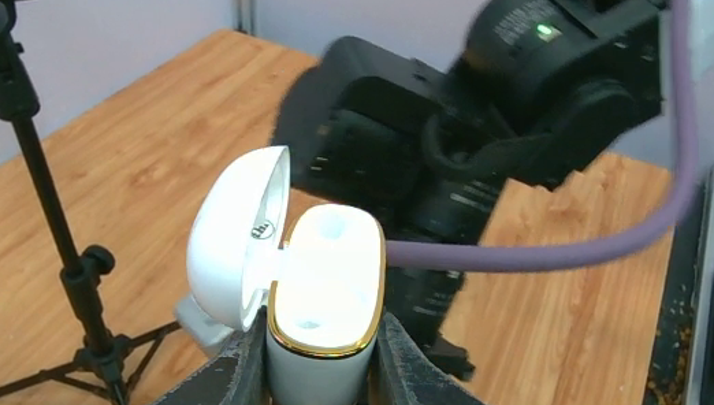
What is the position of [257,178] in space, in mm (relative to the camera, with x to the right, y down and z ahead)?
(-20, -5, 121)

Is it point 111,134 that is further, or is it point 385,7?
point 385,7

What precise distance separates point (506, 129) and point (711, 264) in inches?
19.64

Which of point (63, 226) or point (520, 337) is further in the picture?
point (520, 337)

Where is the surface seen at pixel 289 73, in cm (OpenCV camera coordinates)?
(-10.0, -18.6, 87.3)

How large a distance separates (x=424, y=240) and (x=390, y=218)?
20mm

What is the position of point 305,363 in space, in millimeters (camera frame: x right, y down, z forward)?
(-10, 30, 108)

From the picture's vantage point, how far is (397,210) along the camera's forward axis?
11.38 inches

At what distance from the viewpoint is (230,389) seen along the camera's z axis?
9.2 centimetres

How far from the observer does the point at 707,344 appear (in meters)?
0.55

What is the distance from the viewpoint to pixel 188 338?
50.7cm

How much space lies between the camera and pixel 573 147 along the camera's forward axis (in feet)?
0.85

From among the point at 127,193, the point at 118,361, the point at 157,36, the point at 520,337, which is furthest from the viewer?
the point at 157,36

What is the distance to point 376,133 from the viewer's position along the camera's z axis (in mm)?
255

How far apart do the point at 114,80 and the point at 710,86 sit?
75.7 cm

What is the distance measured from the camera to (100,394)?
0.45 m

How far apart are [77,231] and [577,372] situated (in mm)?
503

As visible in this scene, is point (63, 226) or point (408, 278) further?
point (63, 226)

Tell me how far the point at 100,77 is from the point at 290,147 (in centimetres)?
60.4

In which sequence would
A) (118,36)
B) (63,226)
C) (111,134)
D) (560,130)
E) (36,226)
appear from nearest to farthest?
(560,130) < (63,226) < (36,226) < (111,134) < (118,36)

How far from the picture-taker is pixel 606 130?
10.12 inches

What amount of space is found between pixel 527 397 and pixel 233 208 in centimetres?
45.0

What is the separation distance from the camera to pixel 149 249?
0.58m
